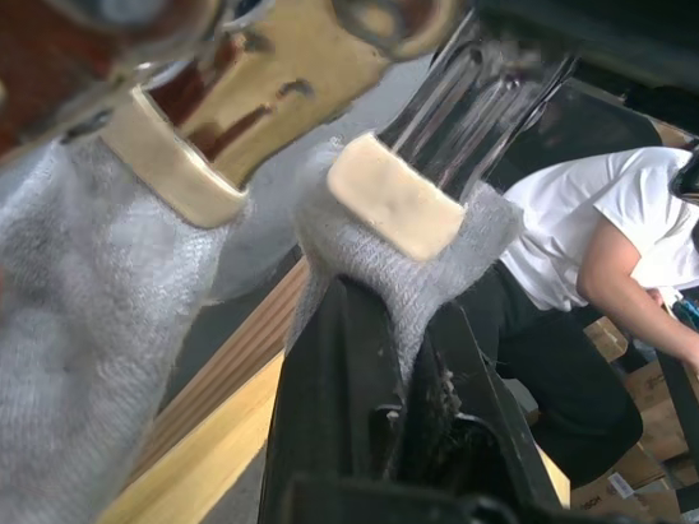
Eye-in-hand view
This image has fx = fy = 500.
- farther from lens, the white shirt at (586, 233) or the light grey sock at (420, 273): the white shirt
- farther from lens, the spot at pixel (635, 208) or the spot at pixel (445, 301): the spot at pixel (635, 208)
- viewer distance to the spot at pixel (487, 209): 8.1 centimetres
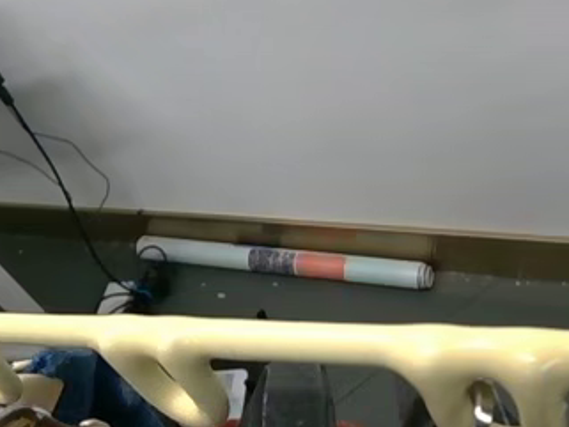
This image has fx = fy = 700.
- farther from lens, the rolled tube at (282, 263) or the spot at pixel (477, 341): the rolled tube at (282, 263)
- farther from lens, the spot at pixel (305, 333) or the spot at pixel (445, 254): the spot at pixel (445, 254)
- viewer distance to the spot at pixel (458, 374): 6.5 centimetres
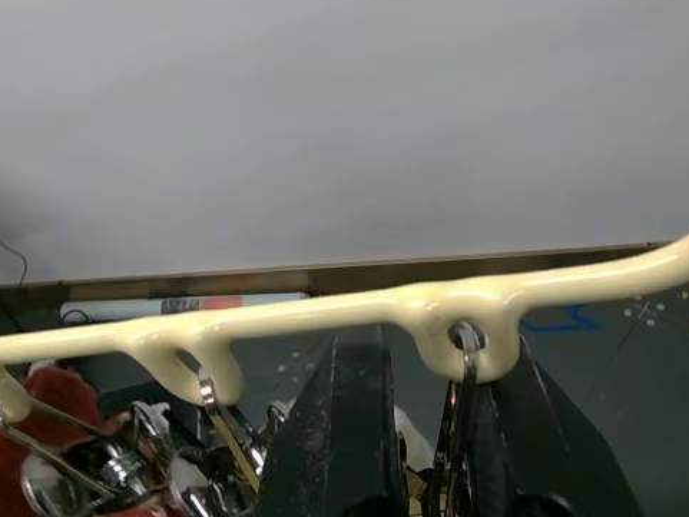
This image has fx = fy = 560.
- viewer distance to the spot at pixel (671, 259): 7.2 centimetres
